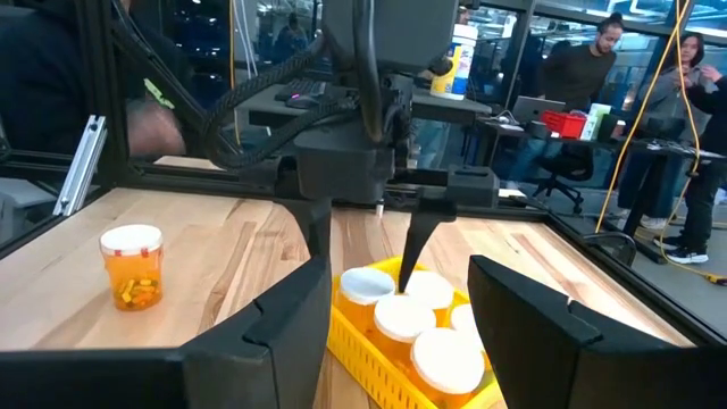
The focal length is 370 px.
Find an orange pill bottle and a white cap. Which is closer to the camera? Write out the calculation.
Orange pill bottle: at (132, 251), depth ~ 30.4 cm
White cap: at (448, 359), depth ~ 23.4 cm
Comparison: 23.4 < 30.4
Answer: white cap
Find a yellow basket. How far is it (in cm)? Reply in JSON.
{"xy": [387, 385], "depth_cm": 24.5}
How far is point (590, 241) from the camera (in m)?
0.566
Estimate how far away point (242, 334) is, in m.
0.062
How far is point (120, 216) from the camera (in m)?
0.481
